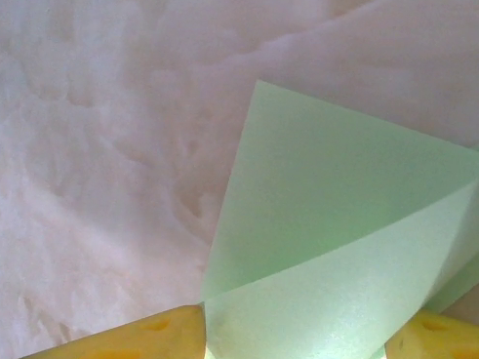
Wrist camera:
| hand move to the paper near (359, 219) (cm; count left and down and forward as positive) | -1.5, -2.4, +1.0 |
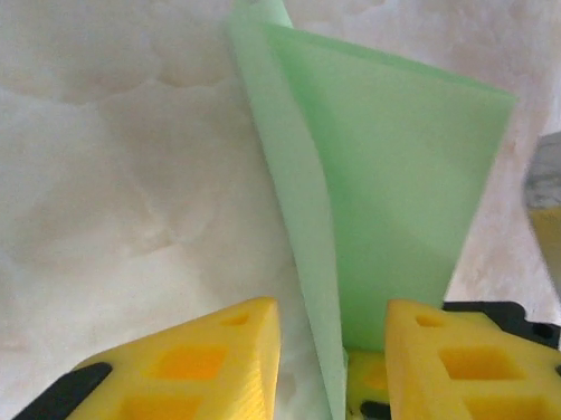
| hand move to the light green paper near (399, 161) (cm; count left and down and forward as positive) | -1.6, -2.4, +2.9 |
